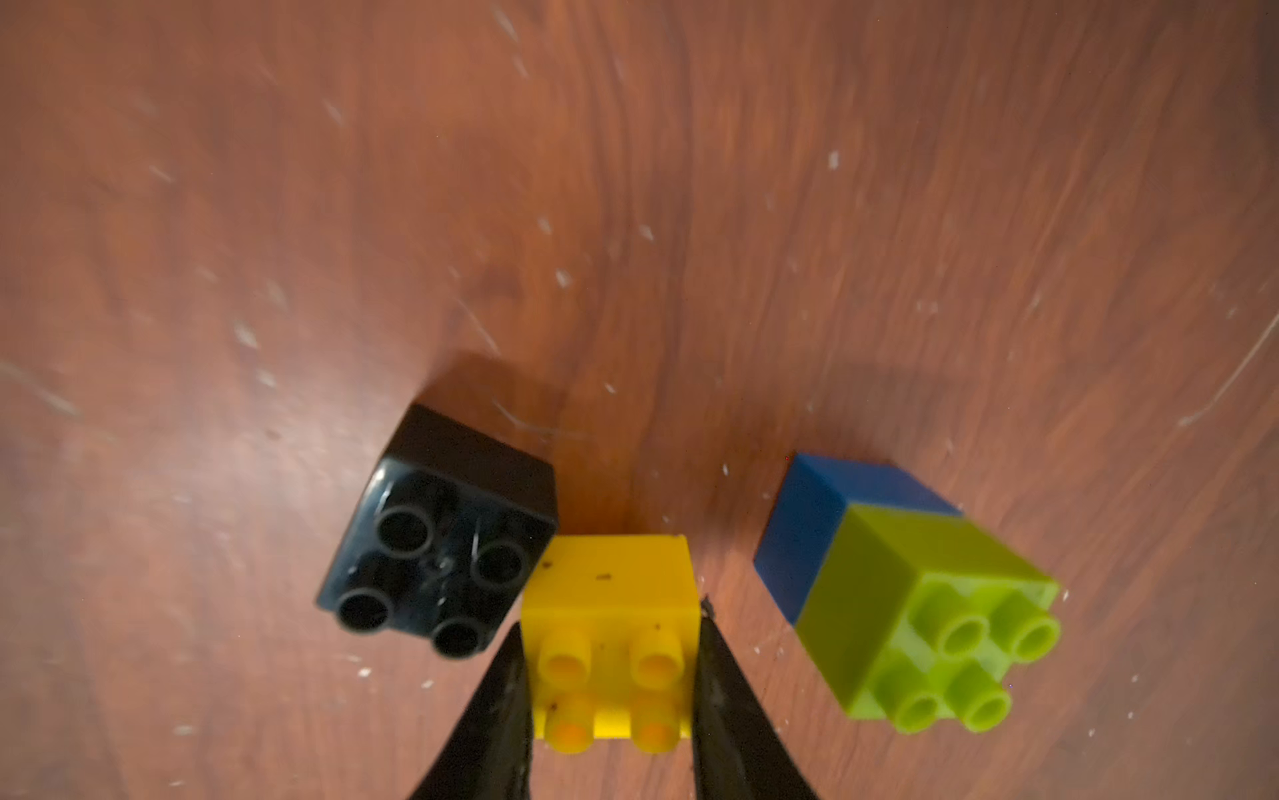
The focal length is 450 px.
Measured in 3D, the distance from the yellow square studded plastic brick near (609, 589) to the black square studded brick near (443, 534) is 1.2 inches.
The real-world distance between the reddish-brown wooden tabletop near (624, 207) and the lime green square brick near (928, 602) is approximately 3.2 inches.
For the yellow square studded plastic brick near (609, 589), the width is 1.2 inches.
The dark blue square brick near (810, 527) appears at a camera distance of 3.9 inches.
